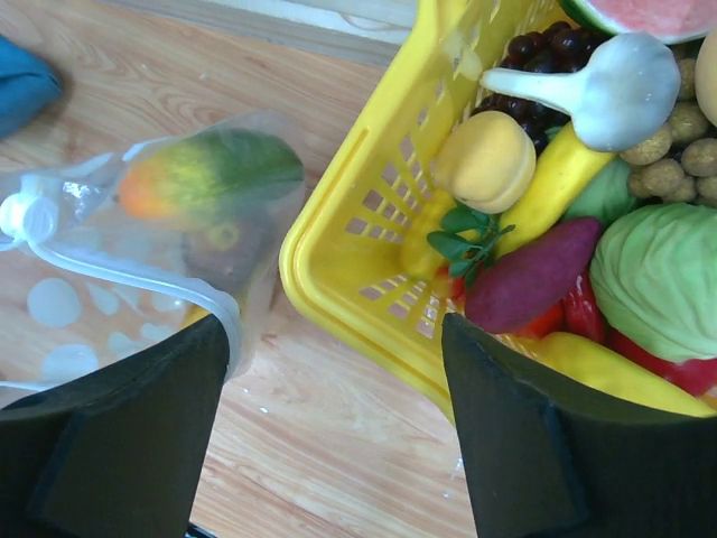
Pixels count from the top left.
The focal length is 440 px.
Work out how far the spot at pixel x=146, y=432 is from the spot at pixel x=219, y=116. Answer in metres. A rough figure will do. Leave out the unit.
=> 0.40
Is the spot at pixel x=668, y=219 nearer the camera than the spot at pixel x=140, y=89, or is it the reverse?
=> spot at pixel x=668, y=219
Which object, the spot at pixel x=623, y=45 or the spot at pixel x=364, y=387, has more distance to the camera?
=> spot at pixel x=364, y=387
Does the spot at pixel x=219, y=116 appear closer to the camera than the spot at pixel x=393, y=25 in this picture?
=> No
Say the depth of the spot at pixel x=146, y=432. Answer in metres. A rough figure will do. Leave out the unit.
=> 0.09
The spot at pixel x=364, y=387 is how far from the spot at pixel x=393, y=25? Answer in metres. A rough figure will do. Leave out the unit.
=> 0.32
Using depth, how far is the spot at pixel x=140, y=89 from the spot at pixel x=623, y=45? Answer in metres. A rough figure will do. Leave out the unit.
=> 0.42
